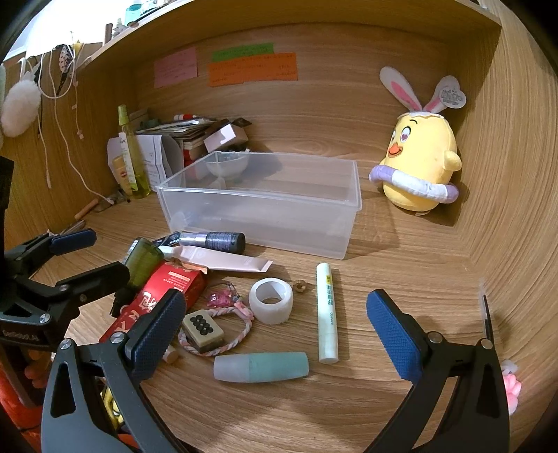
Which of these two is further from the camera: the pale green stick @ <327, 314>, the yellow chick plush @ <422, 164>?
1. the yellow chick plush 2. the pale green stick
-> 1
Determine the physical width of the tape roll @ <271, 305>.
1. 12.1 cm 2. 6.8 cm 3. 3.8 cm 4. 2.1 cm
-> 3
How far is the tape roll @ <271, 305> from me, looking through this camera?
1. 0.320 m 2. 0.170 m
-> 2
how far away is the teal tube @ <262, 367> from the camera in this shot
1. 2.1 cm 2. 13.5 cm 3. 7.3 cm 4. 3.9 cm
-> 2
